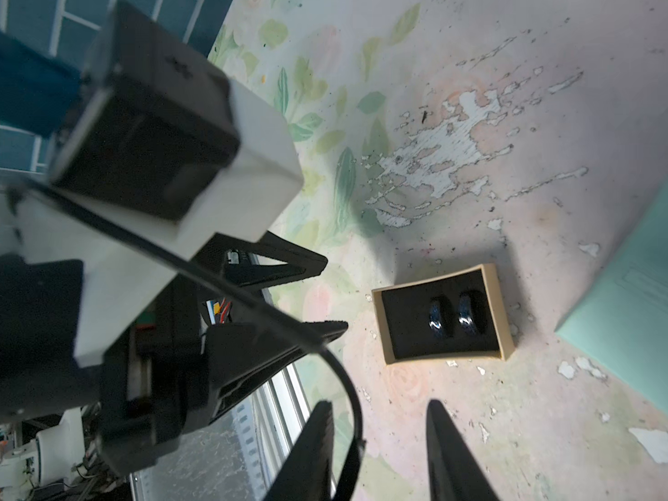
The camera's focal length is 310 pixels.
The real-world length of the brown box at (483, 270) comes to approximately 82 mm.
In this photo, of the brown box at (483, 270) and the black foam insert at (408, 301), the more distant one is the black foam insert.
The real-world distance between the black foam insert at (408, 301) and the brown box at (483, 270) is approximately 54 mm.
The range from the camera to the tan box at (496, 310) is 168 mm.
